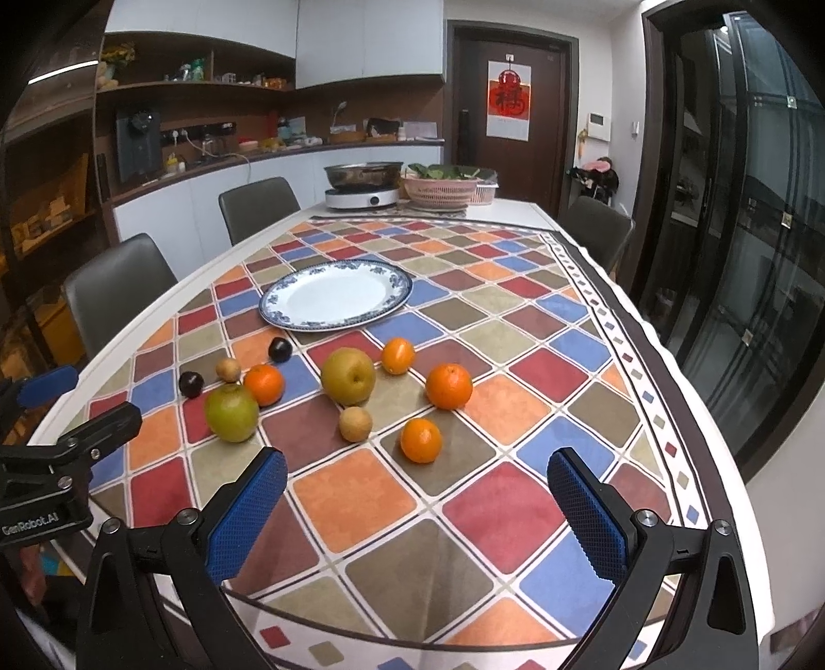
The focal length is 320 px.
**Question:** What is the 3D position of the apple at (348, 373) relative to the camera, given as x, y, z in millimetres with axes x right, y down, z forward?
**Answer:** (-55, 15, 251)

